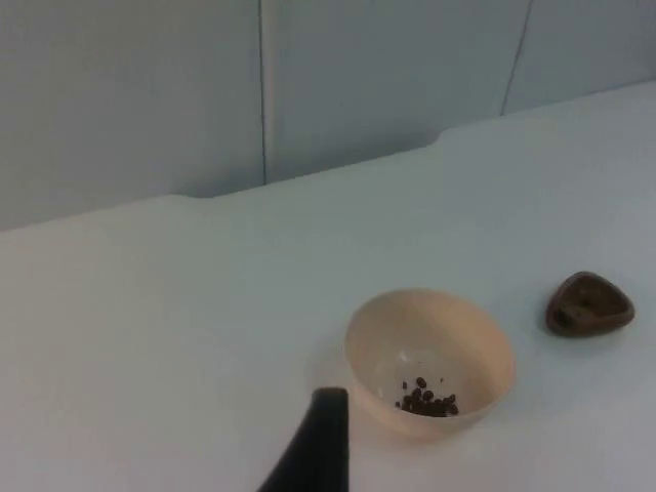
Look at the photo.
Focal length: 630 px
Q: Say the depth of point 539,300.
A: Approximately 27.3 in
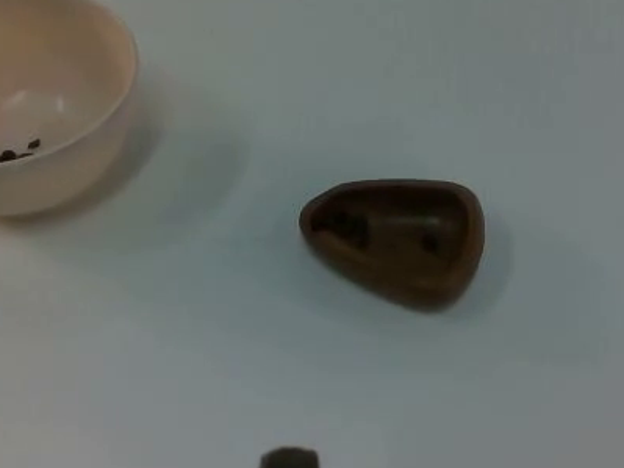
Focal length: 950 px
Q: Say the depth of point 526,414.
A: Approximately 17.1 in
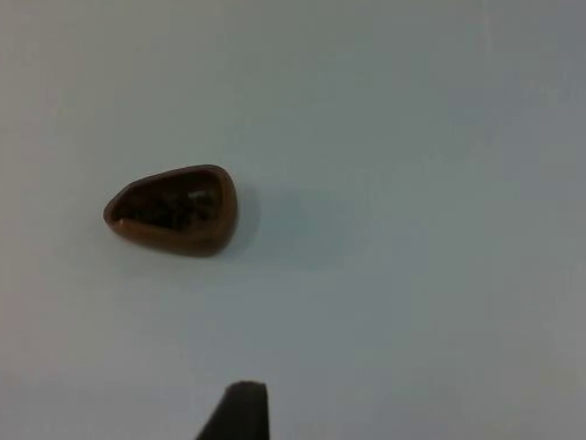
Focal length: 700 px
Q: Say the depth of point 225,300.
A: Approximately 18.5 in
